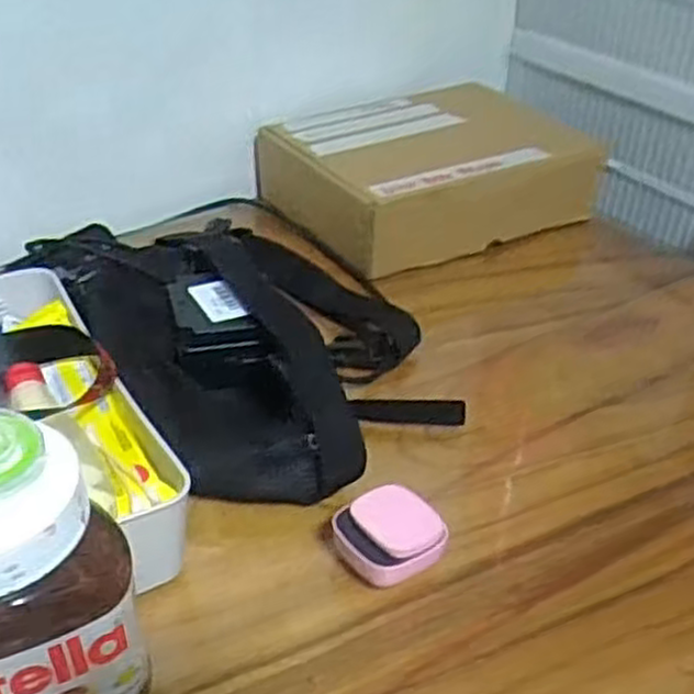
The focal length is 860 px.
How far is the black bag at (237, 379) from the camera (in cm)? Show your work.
Edge pixels: (9, 267), (464, 420)
Physical size ≈ 35.7 cm
Apparent size = √((464 - 9)² + (420 - 267)²) = 480 px
Depth = focal length · physical size / apparent size = 860 · 35.7 / 480 = 64.0 cm
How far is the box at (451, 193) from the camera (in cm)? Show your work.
Edge pixels: (283, 213), (593, 140)
Physical size ≈ 31.0 cm
Apparent size = √((593 - 283)² + (213 - 140)²) = 318 px
Depth = focal length · physical size / apparent size = 860 · 31.0 / 318 = 83.8 cm
